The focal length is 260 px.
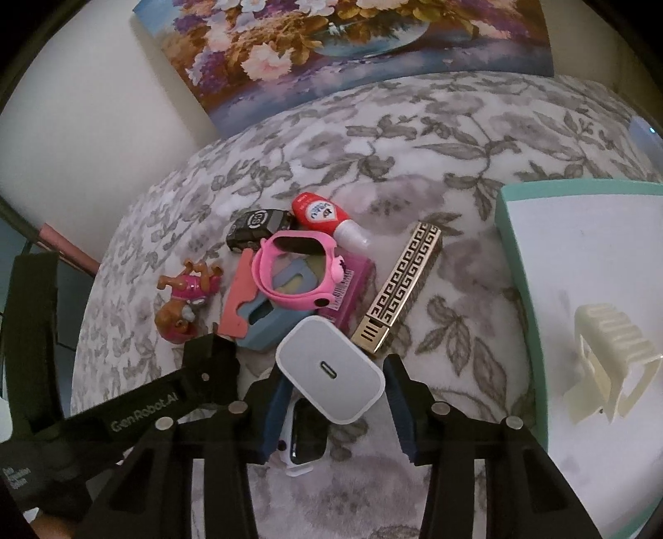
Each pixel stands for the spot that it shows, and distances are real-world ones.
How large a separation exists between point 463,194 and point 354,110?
19.1 centimetres

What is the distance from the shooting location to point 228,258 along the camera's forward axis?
22.3 centimetres

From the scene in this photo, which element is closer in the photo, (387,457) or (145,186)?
(387,457)

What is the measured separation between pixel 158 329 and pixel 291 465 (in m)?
0.16

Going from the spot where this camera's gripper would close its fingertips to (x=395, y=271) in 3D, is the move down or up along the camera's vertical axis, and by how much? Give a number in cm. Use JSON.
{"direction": "up", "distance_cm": 4.7}

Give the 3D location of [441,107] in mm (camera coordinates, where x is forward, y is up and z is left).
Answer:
(201, 195, -112)

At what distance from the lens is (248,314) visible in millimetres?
163

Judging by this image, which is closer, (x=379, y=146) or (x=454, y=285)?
(x=454, y=285)

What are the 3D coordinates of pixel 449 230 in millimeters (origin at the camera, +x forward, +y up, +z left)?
(150, 40, -73)

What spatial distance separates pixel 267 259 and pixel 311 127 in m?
0.20

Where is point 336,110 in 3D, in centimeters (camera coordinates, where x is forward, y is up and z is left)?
(26.6, 23.2, -0.1)

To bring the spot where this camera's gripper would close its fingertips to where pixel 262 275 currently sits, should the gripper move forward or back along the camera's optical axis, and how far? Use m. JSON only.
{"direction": "forward", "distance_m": 0.024}

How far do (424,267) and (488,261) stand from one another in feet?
0.14

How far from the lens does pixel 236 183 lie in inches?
10.89

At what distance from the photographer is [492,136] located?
16.4 cm

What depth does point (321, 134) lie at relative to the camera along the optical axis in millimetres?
251

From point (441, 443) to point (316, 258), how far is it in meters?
0.13

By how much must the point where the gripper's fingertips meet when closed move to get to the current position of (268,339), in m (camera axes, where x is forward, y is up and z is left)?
(0.024, 0.007, 0.043)

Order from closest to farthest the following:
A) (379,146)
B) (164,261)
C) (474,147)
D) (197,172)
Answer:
(474,147) < (379,146) < (164,261) < (197,172)

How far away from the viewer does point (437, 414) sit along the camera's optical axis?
72mm

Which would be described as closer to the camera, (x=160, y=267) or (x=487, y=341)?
(x=487, y=341)

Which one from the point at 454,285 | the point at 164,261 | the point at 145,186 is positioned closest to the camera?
the point at 454,285

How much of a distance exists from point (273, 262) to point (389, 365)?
0.346ft

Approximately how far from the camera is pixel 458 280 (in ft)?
0.45

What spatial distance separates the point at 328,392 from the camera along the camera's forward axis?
0.09 meters

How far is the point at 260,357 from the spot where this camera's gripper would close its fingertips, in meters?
0.07

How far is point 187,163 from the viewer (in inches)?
16.83
